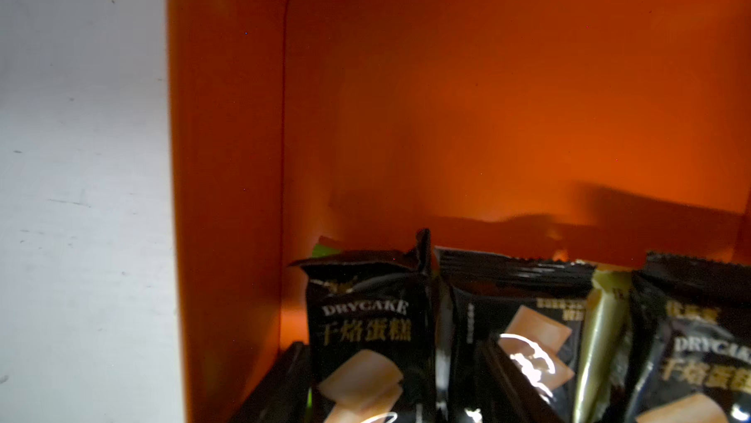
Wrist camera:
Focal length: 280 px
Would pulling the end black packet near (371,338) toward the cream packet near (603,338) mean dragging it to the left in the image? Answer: No
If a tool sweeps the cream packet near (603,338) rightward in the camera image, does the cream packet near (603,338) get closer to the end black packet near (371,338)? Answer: No
